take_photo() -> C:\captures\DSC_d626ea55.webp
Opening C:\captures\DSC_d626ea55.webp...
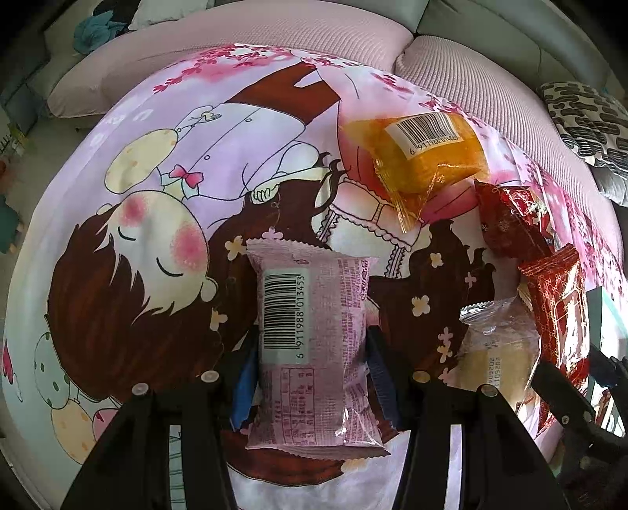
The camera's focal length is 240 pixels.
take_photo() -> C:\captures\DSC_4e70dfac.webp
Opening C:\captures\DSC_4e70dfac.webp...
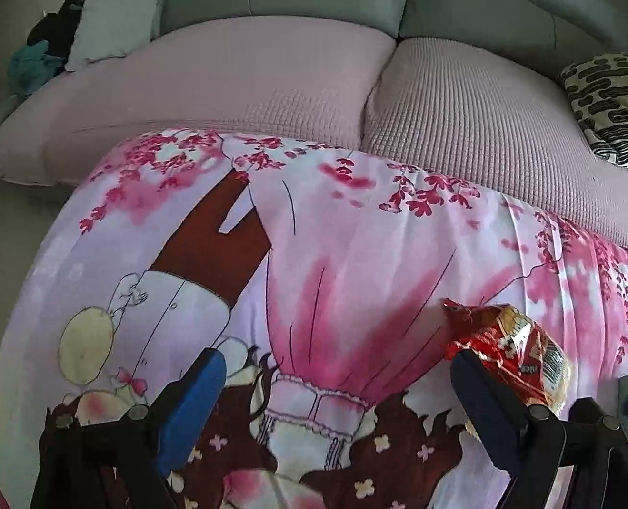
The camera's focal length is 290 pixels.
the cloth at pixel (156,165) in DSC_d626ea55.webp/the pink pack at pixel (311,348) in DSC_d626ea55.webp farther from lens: the cloth
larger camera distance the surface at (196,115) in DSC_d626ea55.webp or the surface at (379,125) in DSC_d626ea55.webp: the surface at (196,115) in DSC_d626ea55.webp
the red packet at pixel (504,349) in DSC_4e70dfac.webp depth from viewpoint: 12.9 cm
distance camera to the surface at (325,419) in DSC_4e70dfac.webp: 15.5 cm
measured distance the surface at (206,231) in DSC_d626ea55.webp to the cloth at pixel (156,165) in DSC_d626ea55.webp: 7.2 cm
